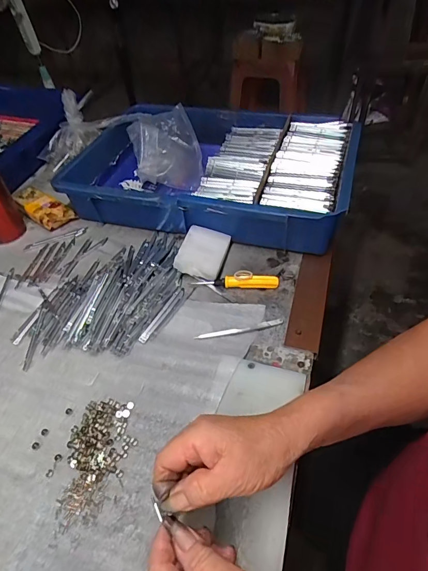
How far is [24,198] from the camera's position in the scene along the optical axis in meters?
0.604

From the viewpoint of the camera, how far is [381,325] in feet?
3.829

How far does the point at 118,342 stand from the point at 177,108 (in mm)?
436

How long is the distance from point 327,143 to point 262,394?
394 millimetres

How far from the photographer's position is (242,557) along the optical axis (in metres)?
0.294

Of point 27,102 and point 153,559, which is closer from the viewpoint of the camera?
point 153,559

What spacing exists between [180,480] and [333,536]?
292 millimetres

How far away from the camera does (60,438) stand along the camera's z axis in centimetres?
37.3

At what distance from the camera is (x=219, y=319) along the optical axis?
0.460 metres

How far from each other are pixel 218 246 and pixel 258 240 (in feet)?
0.184

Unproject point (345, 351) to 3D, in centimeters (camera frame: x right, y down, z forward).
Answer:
(39.0, 19.5, 111.4)

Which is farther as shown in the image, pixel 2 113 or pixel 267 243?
pixel 2 113

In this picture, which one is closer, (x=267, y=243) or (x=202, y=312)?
(x=202, y=312)

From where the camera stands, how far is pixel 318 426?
0.281m

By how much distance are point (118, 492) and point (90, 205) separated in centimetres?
39.3

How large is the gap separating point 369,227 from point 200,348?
3.918ft

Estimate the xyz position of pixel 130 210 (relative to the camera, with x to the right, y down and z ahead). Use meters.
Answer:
(-0.123, -0.110, 0.548)

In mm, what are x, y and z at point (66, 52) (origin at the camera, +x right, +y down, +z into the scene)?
(-695, -1100, 1776)

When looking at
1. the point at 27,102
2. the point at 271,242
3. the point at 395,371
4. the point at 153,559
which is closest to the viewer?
the point at 153,559

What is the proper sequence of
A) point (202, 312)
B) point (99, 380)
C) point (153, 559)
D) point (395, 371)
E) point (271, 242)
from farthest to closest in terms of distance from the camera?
1. point (271, 242)
2. point (202, 312)
3. point (99, 380)
4. point (395, 371)
5. point (153, 559)

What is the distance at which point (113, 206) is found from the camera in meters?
0.549

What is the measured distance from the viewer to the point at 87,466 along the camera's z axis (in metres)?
0.349

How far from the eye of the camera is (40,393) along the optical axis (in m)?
0.407
